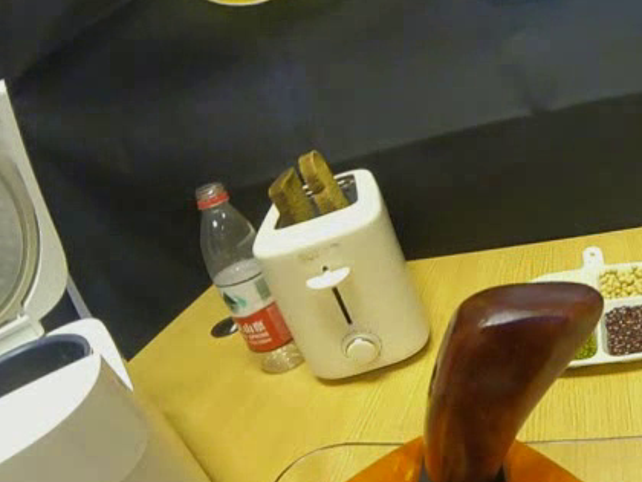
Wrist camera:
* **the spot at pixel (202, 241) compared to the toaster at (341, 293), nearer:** the toaster at (341, 293)
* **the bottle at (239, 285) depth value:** 49 cm
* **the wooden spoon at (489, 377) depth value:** 8 cm
